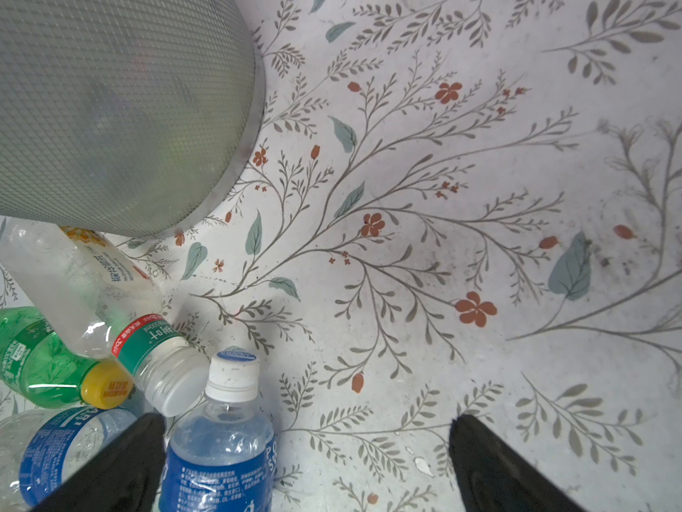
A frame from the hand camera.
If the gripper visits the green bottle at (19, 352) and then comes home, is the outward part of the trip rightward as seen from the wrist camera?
no

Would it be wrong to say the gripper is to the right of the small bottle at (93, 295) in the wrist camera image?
no

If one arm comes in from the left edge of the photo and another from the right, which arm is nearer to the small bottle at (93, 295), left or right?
left

